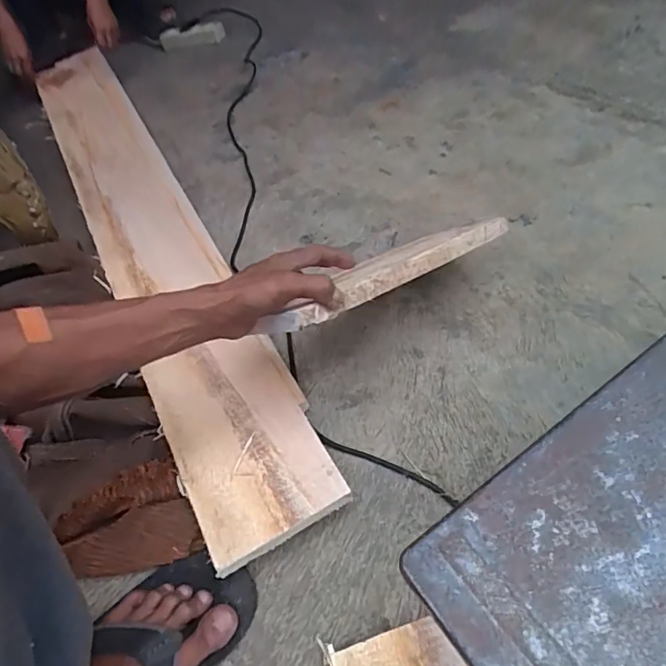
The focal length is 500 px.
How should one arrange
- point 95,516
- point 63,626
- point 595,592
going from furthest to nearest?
1. point 95,516
2. point 63,626
3. point 595,592

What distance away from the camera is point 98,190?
3.003 feet

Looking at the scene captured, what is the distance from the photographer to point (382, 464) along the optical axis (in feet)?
1.839

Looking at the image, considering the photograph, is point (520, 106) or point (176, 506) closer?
point (176, 506)

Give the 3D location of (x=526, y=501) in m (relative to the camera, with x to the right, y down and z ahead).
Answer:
(0.107, 0.093, 0.276)

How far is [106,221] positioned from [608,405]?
81.2cm

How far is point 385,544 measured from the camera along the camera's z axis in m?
0.510

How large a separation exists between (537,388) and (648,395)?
28.2 cm

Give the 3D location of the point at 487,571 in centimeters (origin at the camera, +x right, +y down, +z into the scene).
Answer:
(8.0, 12.3, 25.8)

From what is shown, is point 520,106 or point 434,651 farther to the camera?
point 520,106

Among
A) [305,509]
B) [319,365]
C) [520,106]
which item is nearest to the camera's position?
[305,509]

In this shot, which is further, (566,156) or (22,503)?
(566,156)

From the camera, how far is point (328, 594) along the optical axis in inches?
19.43

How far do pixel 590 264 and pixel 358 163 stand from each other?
448 millimetres

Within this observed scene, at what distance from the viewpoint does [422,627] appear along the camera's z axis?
1.448 ft

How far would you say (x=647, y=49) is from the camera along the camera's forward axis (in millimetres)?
969

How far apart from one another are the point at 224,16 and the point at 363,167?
730 mm

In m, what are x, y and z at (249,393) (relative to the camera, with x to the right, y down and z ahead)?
(-0.099, 0.072, 0.594)

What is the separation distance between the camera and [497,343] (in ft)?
2.057

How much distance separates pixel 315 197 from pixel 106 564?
0.620 m

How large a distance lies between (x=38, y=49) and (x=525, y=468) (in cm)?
182.7

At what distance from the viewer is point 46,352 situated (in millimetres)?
401

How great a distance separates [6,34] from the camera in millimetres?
1192
